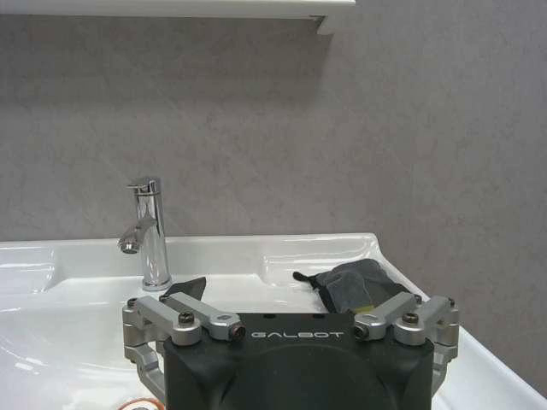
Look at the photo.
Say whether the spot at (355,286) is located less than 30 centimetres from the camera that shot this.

no

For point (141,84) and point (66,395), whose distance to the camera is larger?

point (141,84)

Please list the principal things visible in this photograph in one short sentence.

The photograph shows a basin, a tap, a dark crumpled fabric item, a robotic gripper, a wall and the underside of a shelf or cabinet.

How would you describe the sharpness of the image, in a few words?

Generally sharp and clear.

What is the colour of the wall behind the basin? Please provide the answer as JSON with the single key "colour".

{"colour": "grey"}

